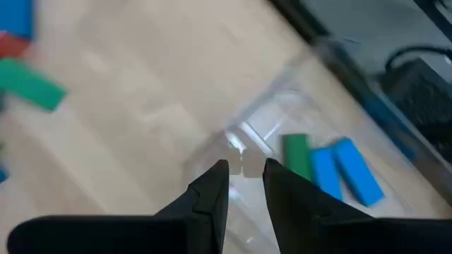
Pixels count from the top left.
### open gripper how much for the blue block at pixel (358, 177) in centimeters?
~2.6 cm.

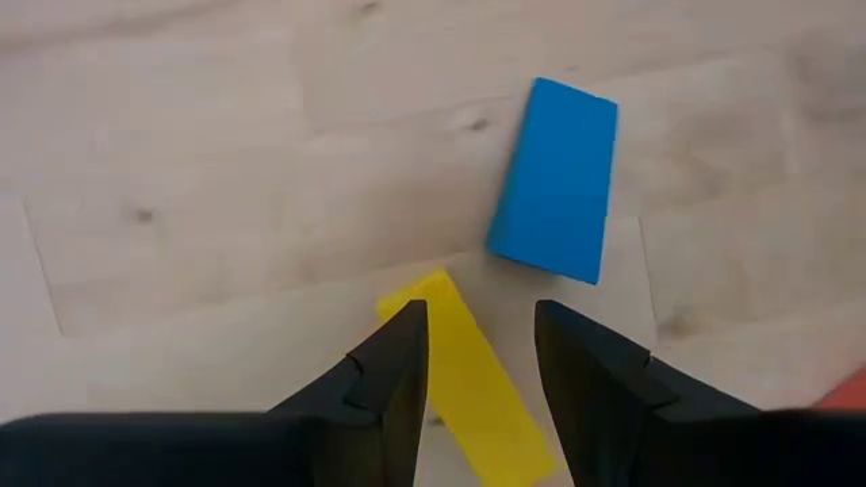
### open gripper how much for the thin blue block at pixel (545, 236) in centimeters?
~3.0 cm.

